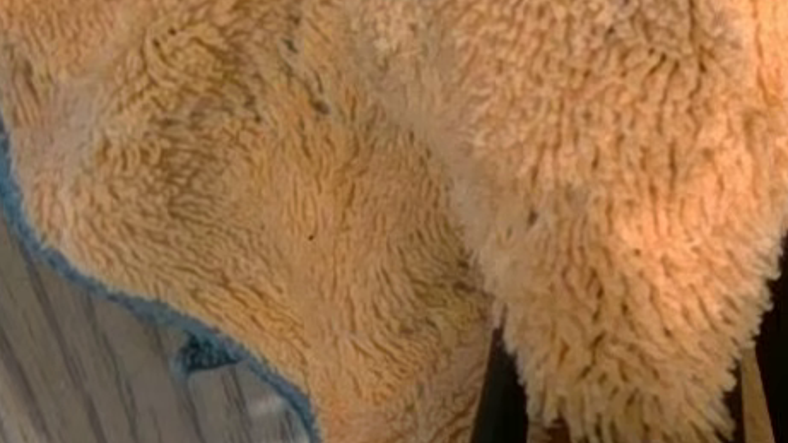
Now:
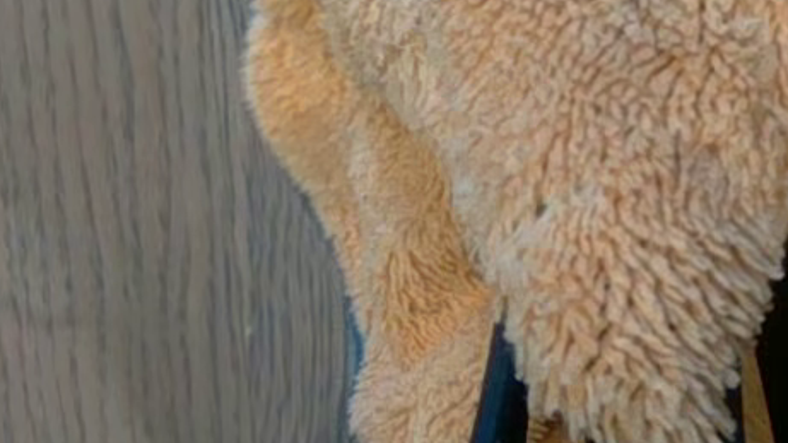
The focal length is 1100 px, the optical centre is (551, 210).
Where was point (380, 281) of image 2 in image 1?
moved
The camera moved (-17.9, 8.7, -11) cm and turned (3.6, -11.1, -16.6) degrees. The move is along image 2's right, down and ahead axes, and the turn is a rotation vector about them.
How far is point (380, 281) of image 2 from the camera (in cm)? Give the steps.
Match in image 1: it moved, so can't triangulate
Estimated depth ≈ 14.5 cm
